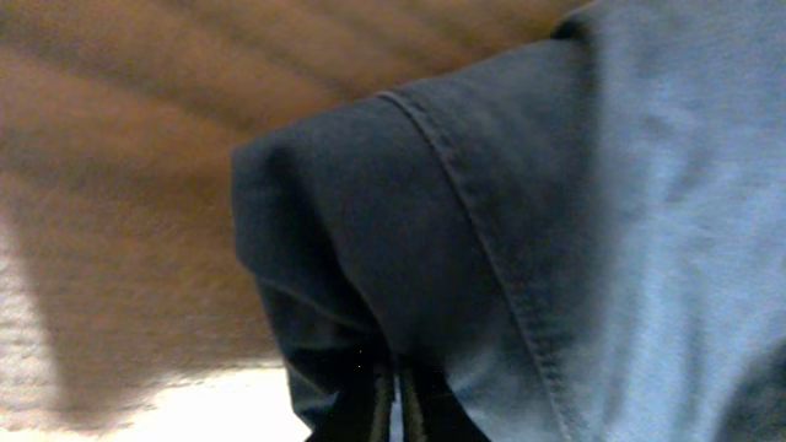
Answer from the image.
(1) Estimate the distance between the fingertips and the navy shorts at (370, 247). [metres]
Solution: That's about 0.031 metres.
